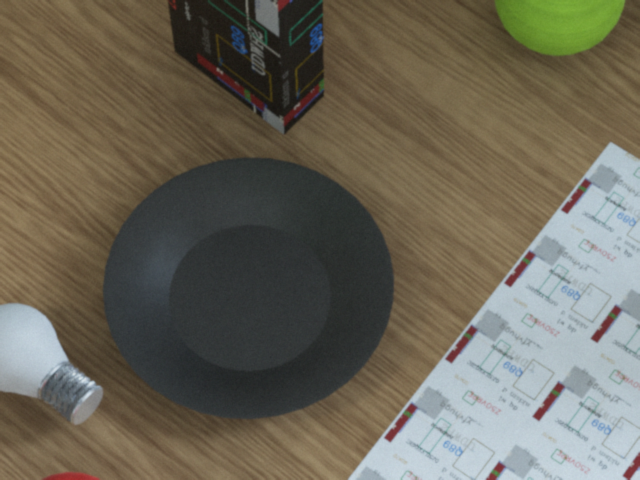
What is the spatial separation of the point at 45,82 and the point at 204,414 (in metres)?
0.240

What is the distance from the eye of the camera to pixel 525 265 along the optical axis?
1176 mm

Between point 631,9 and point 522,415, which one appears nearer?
point 522,415

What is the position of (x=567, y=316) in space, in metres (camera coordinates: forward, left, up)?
(1.161, -0.141, -0.043)

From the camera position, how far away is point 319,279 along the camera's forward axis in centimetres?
116.9

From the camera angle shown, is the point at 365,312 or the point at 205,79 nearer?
the point at 365,312

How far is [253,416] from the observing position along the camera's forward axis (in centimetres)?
111.3

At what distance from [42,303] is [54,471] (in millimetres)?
103

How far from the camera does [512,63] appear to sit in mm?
1240

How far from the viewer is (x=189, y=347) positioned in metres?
1.151

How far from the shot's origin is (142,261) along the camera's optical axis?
116.6cm

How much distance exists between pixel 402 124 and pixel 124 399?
238mm

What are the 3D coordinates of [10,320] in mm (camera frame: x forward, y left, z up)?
(1110, 168, -44)

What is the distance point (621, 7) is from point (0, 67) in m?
0.376

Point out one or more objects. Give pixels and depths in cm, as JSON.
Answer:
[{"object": "bulb", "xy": [42, 365], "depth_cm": 110.8}]

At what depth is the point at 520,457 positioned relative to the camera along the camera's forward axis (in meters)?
1.122

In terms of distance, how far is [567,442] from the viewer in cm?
112.6
